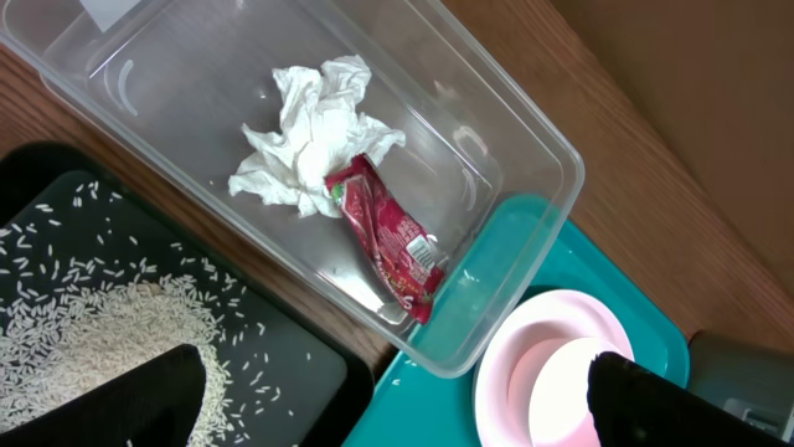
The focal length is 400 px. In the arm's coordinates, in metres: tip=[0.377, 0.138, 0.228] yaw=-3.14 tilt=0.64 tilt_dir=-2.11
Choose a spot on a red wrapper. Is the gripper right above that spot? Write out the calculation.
Red wrapper: at (392, 237)
Where the gripper would land: (287, 290)
Gap right in the image ≈ 0.073 m
Gap up in the image ≈ 0.042 m
Image right, in the arm's axes = (cos(yaw), sin(yaw)) = (cos(-3.14), sin(-3.14)) = (-1.000, -0.002)
Image up, in the arm's axes = (-sin(yaw), cos(yaw)) = (0.002, -1.000)
Move = gap right × image right + gap up × image up = 0.073 × (-1.000, -0.002) + 0.042 × (0.002, -1.000) = (-0.073, -0.042) m
New position = tip + move = (0.377, 0.138) + (-0.073, -0.042) = (0.304, 0.096) m
Distance to move = √((-0.073)² + (-0.042)²) = 0.084 m
Lined up (within 0.02 m)? 0.084 ≥ 0.02, so no
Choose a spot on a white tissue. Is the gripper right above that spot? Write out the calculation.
White tissue: at (326, 135)
Where the gripper would land: (287, 290)
Gap right in the image ≈ 0.016 m
Gap up in the image ≈ 0.109 m
Image right, in the arm's axes = (cos(yaw), sin(yaw)) = (cos(-3.14), sin(-3.14)) = (-1.000, -0.002)
Image up, in the arm's axes = (-sin(yaw), cos(yaw)) = (0.002, -1.000)
Move = gap right × image right + gap up × image up = 0.016 × (-1.000, -0.002) + 0.109 × (0.002, -1.000) = (-0.016, -0.109) m
New position = tip + move = (0.377, 0.138) + (-0.016, -0.109) = (0.361, 0.029) m
Distance to move = √((-0.016)² + (-0.109)²) = 0.110 m
Lined up (within 0.02 m)? 0.110 ≥ 0.02, so no
